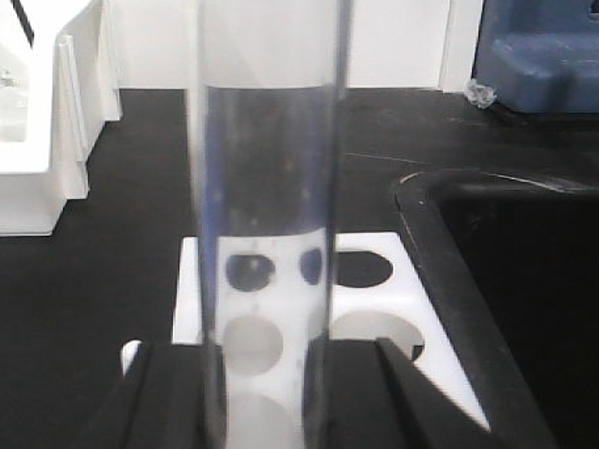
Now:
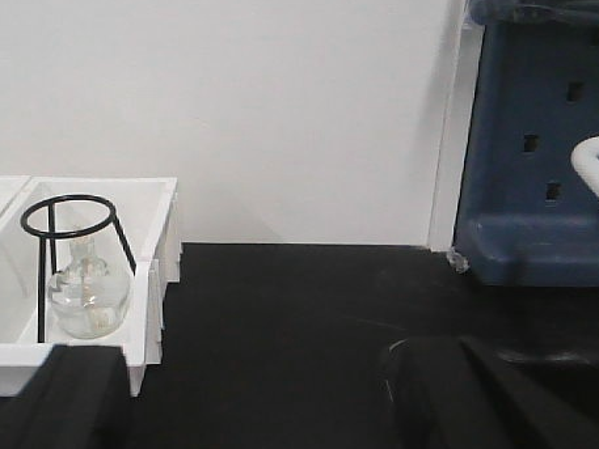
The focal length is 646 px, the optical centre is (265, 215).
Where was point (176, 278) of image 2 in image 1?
[114, 116]
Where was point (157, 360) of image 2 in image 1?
[81, 193]
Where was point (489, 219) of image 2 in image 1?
[520, 39]
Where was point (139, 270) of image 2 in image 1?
[39, 40]
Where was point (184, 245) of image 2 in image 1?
[124, 90]
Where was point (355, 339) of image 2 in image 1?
[354, 173]
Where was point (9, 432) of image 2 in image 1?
on the gripper
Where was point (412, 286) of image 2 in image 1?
[423, 123]
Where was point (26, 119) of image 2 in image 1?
out of view
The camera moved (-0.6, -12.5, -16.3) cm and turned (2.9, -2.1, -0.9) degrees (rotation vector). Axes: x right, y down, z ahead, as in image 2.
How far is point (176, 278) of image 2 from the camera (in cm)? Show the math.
Same point in image 1: (114, 116)
Lens distortion: small
Without the rotation = (114, 116) rotated by (-2.9, 2.1, 0.9) degrees = (141, 148)
Shift in y = 148 - 278 = -130 px
Pixels from centre = 148 - 215 = -67 px
Depth = (focal length * move down - pixels from centre * move ahead) / shift = (646 * (-12.5) - (-67) * (-16.3)) / (-130) = (-8075 - 1092.1) / (-130) = -9167.1 / (-130) = 70.5 cm
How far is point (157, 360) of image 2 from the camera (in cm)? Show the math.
Same point in image 1: (81, 193)
Lens distortion: small
Without the rotation = (81, 193) rotated by (-2.9, 2.1, 0.9) degrees = (107, 223)
Shift in y = 223 - 360 = -137 px
Pixels from centre = 223 - 215 = 8 px
Depth = (focal length * move down - pixels from centre * move ahead) / shift = (646 * (-12.5) - 8 * (-16.3)) / (-137) = (-8075 - (-130.4)) / (-137) = -7944.6 / (-137) = 58.0 cm
